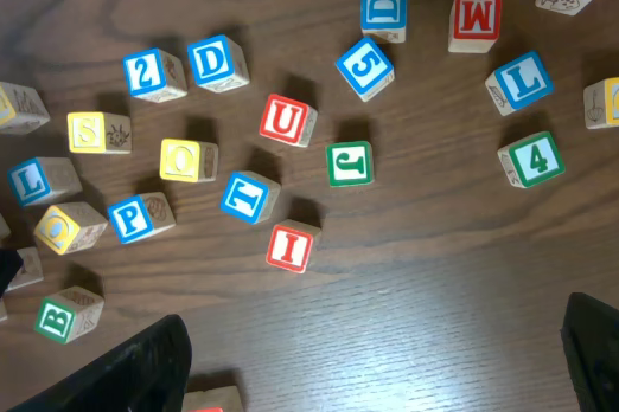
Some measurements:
If this image were projected onto a see-through screen, is the yellow-faced cube at (100, 134) on the right or left for viewers behind the screen?
1. right 2. left
1
Suppose the image is mirrored so that its top and bottom trade places. Is the light-wood cube at (71, 307) then on the left or right side?
1. right 2. left
2
